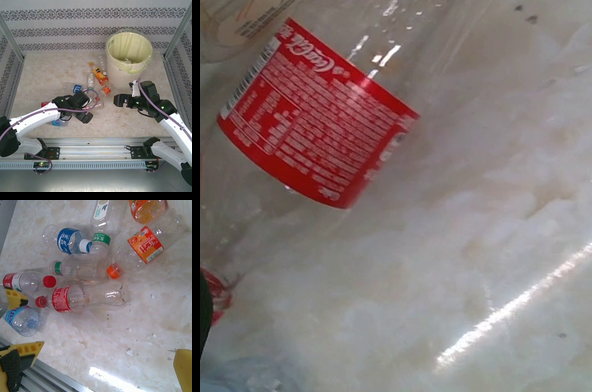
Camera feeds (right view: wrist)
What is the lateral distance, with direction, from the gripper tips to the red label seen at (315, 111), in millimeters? It comes to 37mm left.
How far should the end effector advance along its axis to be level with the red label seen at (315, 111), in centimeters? Around 6.3cm forward.
